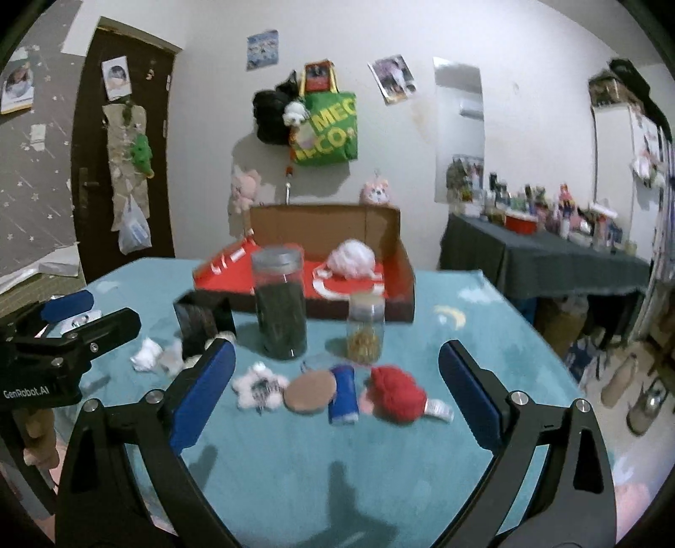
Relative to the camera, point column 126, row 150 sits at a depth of 101.3 cm.
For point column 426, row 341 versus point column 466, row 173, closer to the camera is point column 426, row 341.
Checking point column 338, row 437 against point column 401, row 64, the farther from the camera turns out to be point column 401, row 64.
